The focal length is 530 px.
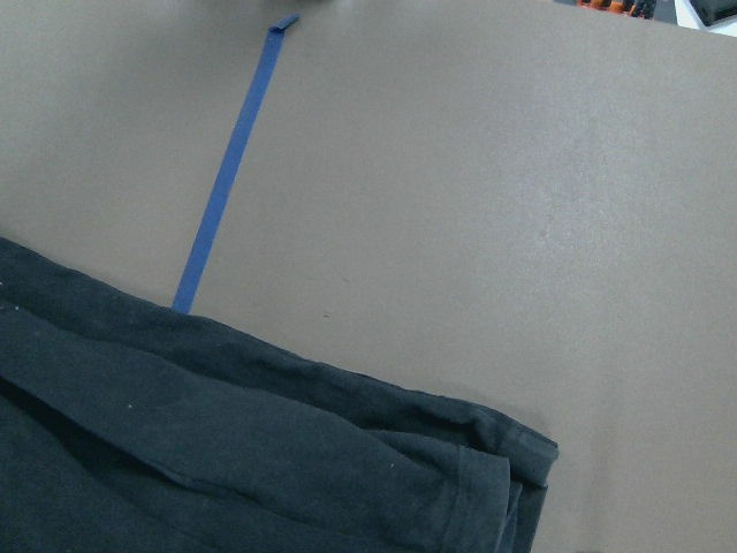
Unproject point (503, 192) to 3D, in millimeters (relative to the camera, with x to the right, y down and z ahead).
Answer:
(72, -44, 287)

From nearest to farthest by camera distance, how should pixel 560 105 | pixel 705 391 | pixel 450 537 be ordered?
pixel 450 537 → pixel 705 391 → pixel 560 105

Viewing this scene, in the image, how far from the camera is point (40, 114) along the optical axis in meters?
0.306

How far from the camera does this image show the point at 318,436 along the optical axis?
9.83 inches

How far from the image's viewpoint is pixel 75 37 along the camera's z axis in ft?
1.043

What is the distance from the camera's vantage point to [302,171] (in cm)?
29.3

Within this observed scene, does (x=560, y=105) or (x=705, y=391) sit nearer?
(x=705, y=391)

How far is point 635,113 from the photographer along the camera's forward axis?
0.975 feet

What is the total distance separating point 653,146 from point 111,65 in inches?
12.32

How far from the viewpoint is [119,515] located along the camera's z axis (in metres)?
0.244

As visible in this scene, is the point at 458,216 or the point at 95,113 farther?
the point at 95,113

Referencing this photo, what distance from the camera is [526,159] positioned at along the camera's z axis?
292mm

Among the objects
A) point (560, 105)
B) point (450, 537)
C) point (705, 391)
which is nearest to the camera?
point (450, 537)

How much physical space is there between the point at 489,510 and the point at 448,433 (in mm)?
38

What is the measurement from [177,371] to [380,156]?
155 mm

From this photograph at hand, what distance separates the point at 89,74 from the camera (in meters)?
0.311

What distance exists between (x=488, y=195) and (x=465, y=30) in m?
0.104

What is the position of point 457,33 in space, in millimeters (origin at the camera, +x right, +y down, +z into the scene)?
(51, -141, 312)

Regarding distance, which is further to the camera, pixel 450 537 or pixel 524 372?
pixel 524 372

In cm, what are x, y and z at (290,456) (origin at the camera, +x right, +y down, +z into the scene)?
(-3.7, 8.5, 24.7)

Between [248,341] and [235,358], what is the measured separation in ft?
0.034

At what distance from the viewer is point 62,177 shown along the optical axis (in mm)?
295

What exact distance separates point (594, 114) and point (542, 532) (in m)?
0.220
